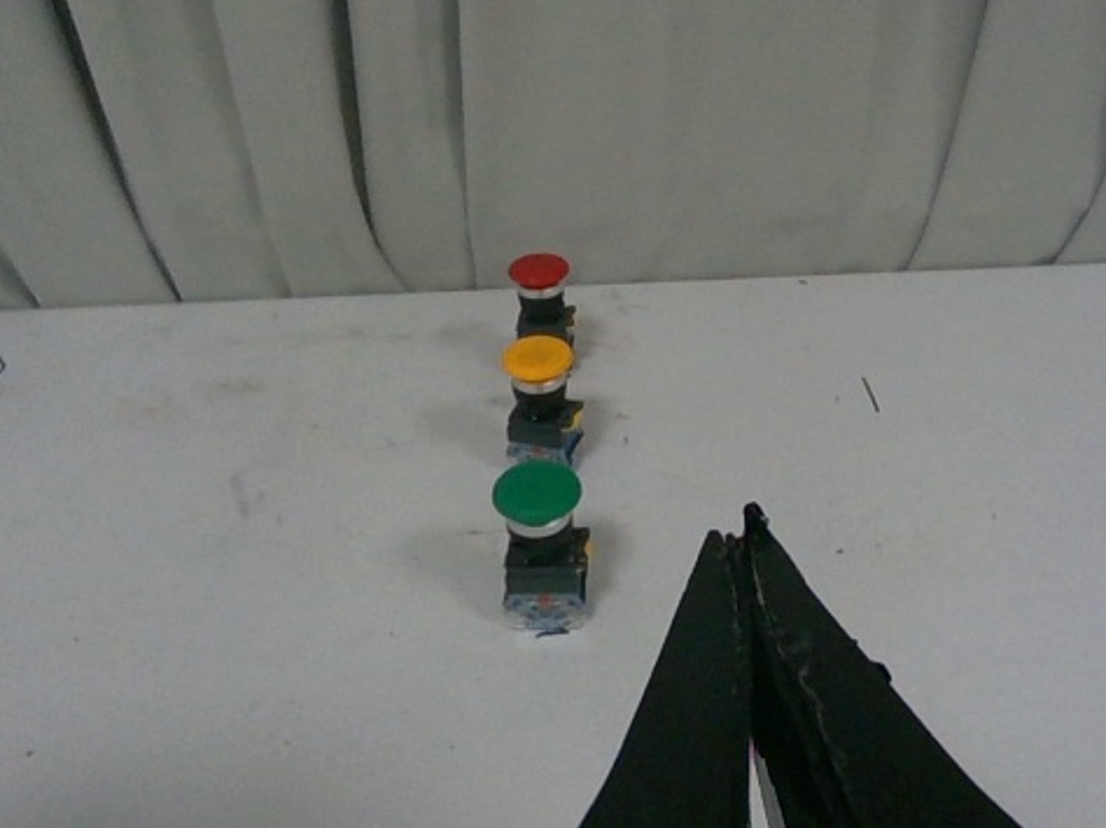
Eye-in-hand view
Is the green button at (537, 493) narrow enough for the jaws at an opening of 8 centimeters?
=> yes
Which way does the yellow button at (537, 358) have to go in the picture to reach the green button at (537, 493)? Up or down?
=> down
Does moving the red button at (537, 271) to where the green button at (537, 493) is mean moving it farther from the camera or closer to the camera?
=> closer
Judging by the image, which way, down or up, should the red button at (537, 271) go to reach the green button at (537, 493)?
=> down
